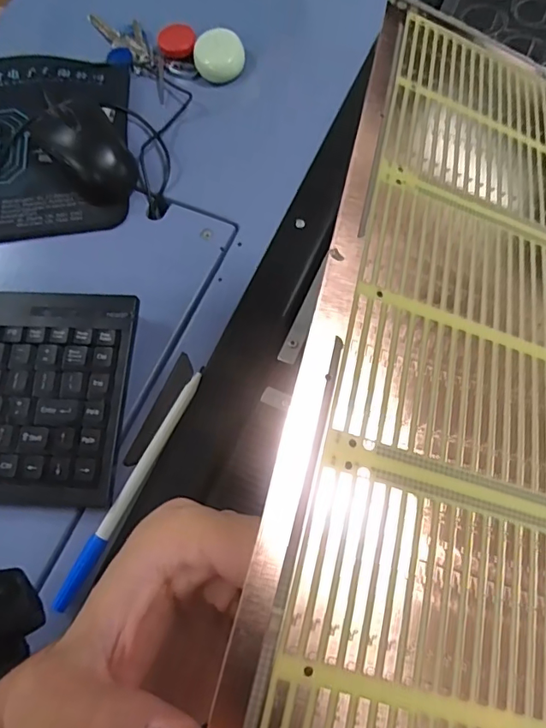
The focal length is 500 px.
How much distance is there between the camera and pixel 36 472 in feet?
1.06

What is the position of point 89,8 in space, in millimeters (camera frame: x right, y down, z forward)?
(-191, -370, 523)

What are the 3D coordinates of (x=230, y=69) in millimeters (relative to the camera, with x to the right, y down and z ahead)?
(-42, -291, 498)

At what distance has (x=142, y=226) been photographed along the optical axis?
0.42 m

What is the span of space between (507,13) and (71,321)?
49.1cm

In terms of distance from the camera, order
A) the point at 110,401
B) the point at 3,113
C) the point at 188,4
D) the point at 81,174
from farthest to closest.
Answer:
the point at 188,4 → the point at 3,113 → the point at 81,174 → the point at 110,401

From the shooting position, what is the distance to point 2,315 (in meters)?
0.36

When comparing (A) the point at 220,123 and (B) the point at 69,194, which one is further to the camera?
(A) the point at 220,123

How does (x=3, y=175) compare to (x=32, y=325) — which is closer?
(x=32, y=325)

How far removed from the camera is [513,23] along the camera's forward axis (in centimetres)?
47.4

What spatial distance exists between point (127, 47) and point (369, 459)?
1.836 feet

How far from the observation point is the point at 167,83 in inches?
19.88

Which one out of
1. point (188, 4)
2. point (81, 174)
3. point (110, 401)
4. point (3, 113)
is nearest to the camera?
point (110, 401)

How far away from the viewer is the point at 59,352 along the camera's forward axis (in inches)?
13.63

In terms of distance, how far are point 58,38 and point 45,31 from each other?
0.048ft

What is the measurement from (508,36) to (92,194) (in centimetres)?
40.9

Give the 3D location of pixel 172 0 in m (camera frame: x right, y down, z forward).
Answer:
(-0.106, -0.382, 0.528)

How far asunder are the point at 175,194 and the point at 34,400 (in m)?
0.21

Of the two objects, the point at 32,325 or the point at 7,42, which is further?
the point at 7,42

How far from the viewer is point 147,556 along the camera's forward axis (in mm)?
144

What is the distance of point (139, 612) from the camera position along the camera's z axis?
0.455 ft

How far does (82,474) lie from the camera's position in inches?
12.64

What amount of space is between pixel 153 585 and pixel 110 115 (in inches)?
17.17
